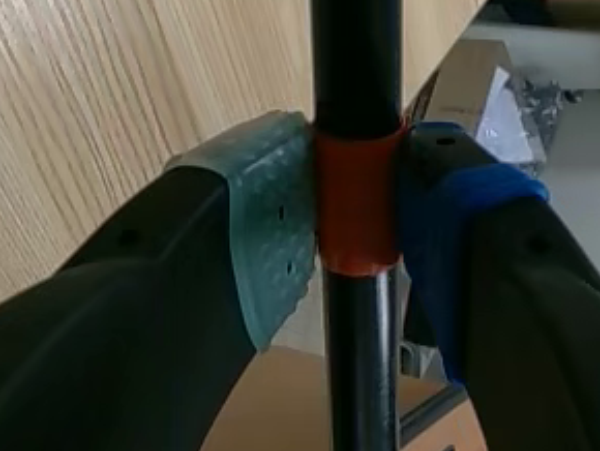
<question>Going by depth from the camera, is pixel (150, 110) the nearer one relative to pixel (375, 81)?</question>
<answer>No.</answer>
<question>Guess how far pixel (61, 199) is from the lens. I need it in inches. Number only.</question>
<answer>12.2</answer>
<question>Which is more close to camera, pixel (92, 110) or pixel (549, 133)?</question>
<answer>pixel (92, 110)</answer>
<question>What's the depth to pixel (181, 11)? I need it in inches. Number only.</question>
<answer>13.6</answer>
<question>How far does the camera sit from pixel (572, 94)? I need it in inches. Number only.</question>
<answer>93.6</answer>
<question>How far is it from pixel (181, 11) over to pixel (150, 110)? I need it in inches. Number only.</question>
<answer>1.8</answer>
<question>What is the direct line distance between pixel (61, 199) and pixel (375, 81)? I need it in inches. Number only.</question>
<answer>8.6</answer>
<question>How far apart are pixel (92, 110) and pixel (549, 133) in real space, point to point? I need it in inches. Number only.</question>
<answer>85.1</answer>
